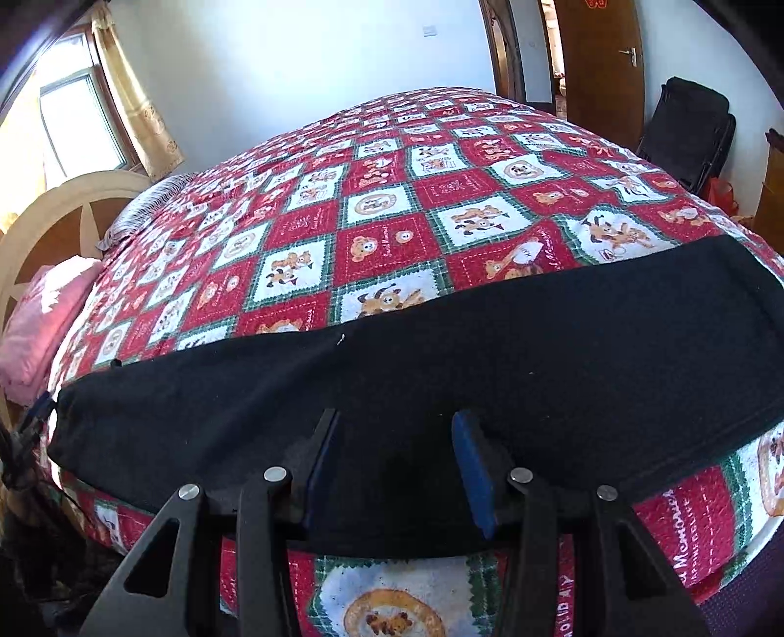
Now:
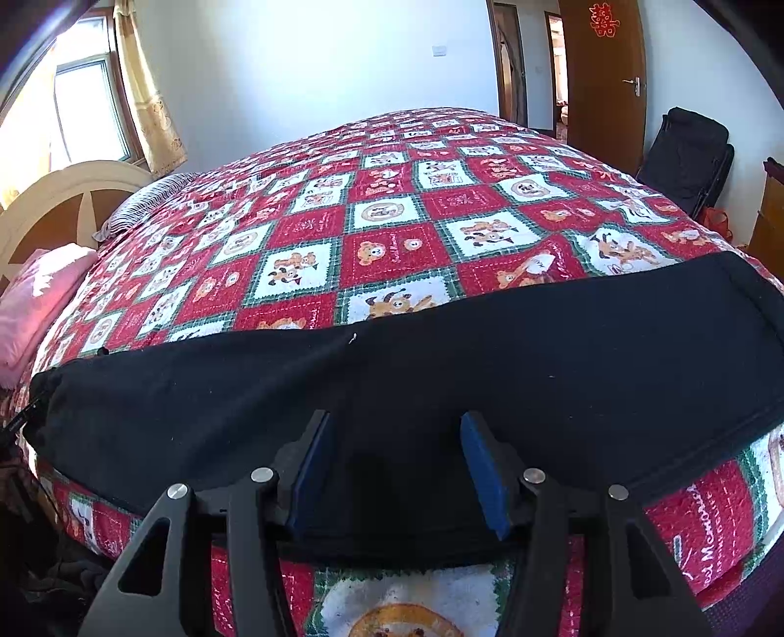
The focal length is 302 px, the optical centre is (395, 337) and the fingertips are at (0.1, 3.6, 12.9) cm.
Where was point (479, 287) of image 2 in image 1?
[467, 279]
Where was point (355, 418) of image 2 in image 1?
[345, 417]
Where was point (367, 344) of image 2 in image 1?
[359, 343]
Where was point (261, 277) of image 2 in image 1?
[259, 280]
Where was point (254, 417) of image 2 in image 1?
[256, 419]
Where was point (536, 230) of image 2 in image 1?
[528, 215]
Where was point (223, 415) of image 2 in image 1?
[229, 417]
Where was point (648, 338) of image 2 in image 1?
[636, 329]
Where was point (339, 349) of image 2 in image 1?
[333, 349]
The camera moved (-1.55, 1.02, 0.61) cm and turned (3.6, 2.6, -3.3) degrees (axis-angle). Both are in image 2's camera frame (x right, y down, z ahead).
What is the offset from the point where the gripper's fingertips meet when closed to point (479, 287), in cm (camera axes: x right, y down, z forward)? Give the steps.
Match in image 1: (467, 279)
Lens distortion: small
Without the rotation = (467, 279) rotated by (-3.6, -2.6, 3.3) degrees = (455, 303)
Disparity in x = 455 − 479 = -24 px
Pixels from centre = 455 − 395 = 60 px
Depth = (focal length × move right − pixels from centre × move ahead) / disparity = (302 × (-1.55) − 60 × 0.61) / (-24) = (-468.1 − 36.6) / (-24) = -504.7 / (-24) = 21.0 cm
Right of the camera ≈ 6.0 cm
Down from the camera ≈ -3.6 cm
From the fingertips = (right, down, depth) − fingertips = (6.0, -3.6, 21.0) − (0.1, 3.6, 12.9) = (5.9, -7.2, 8.1) cm
Between the fingers? no
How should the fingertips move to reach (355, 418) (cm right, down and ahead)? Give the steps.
Match in image 1: (345, 417)
Lens distortion: small
Without the rotation = (345, 417) rotated by (-3.6, -2.6, 3.3) degrees = (325, 435)
Disparity in x = 325 − 355 = -30 px
Pixels from centre = 325 − 395 = -70 px
Depth = (focal length × move right − pixels from centre × move ahead) / disparity = (302 × (-1.55) − (-70) × 0.61) / (-30) = (-468.1 − (-42.7)) / (-30) = -425.4 / (-30) = 14.2 cm
Right of the camera ≈ -2.0 cm
Down from the camera ≈ 3.9 cm
From the fingertips = (right, down, depth) − fingertips = (-2.0, 3.9, 14.2) − (0.1, 3.6, 12.9) = (-2.1, 0.3, 1.3) cm
Between the fingers? maybe
